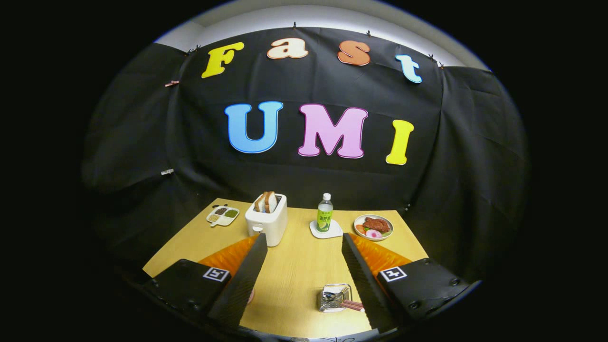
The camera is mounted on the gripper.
[request] Give the depth of the spot at pixel (320, 122) relative to the camera. Use a full sentence.
[reply] Seen from the camera, the spot at pixel (320, 122) lies at a depth of 754 millimeters.
[request] How far do you reckon the spot at pixel (347, 199) is from the spot at pixel (306, 128)? Use a full sentence.
[reply] The distance separating the spot at pixel (347, 199) and the spot at pixel (306, 128) is roughly 524 millimeters.
[request] How far would I have to move to get from the spot at pixel (329, 213) to the spot at pixel (283, 205) in a straight line? Use a full sentence.
[reply] distance from the spot at pixel (329, 213) to the spot at pixel (283, 205) is roughly 196 millimeters
[request] Which has more distance from the camera: the spot at pixel (290, 131) or the spot at pixel (400, 277)? Use a full sentence.
[reply] For the spot at pixel (400, 277) versus the spot at pixel (290, 131), the deeper object is the spot at pixel (290, 131).
[request] In terms of distance from the camera, by what margin does the spot at pixel (347, 199) exceed the spot at pixel (283, 205)? Use a full sentence.
[reply] How much farther the spot at pixel (347, 199) is than the spot at pixel (283, 205) from the camera: 290 millimeters.
[request] How far is the spot at pixel (306, 128) from me, looking through this camera? Use a full sentence.
[reply] The z-distance from the camera to the spot at pixel (306, 128) is 767 millimeters.
